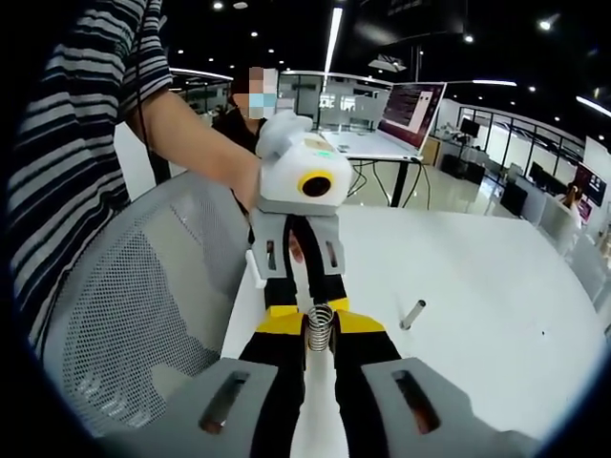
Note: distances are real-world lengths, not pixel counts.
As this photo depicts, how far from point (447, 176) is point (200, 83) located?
634.9cm

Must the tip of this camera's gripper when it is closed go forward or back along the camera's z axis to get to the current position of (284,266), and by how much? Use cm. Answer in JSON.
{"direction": "forward", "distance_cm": 3.6}

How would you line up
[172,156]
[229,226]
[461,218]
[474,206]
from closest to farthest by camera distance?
[172,156]
[229,226]
[461,218]
[474,206]

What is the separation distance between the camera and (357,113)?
4384 mm

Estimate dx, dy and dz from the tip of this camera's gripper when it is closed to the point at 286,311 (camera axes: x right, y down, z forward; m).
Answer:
(-0.024, 0.004, 0.019)

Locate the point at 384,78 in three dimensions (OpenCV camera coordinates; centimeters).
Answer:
(180.6, -376.0, 392.4)

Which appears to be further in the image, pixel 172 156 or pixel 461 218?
pixel 461 218

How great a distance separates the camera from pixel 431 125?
43.4cm

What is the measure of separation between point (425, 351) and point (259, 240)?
25.4cm

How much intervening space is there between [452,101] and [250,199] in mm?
6230

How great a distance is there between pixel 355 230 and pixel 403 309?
21.5 centimetres

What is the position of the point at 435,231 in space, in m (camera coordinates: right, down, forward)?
(0.317, 0.014, 0.456)

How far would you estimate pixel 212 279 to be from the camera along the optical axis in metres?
0.265

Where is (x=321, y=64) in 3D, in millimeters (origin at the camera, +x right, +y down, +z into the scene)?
(200, -4119, 3944)

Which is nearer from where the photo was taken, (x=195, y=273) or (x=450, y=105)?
(x=195, y=273)

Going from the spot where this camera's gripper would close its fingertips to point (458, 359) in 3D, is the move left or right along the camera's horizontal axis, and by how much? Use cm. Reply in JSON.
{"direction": "right", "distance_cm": 20.0}

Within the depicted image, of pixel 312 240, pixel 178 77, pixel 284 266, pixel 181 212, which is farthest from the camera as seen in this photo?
pixel 178 77

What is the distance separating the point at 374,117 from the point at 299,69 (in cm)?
235.5

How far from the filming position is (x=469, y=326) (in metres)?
0.223

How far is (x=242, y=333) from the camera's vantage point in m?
0.225

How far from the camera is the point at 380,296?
291 millimetres

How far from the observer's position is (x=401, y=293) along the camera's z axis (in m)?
0.295

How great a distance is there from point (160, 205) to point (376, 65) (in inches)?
223.05

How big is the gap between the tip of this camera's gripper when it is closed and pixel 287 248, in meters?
0.067

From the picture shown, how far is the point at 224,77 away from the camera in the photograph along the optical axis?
3650 mm

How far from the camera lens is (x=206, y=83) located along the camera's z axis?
3.563m

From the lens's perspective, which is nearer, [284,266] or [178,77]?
[284,266]
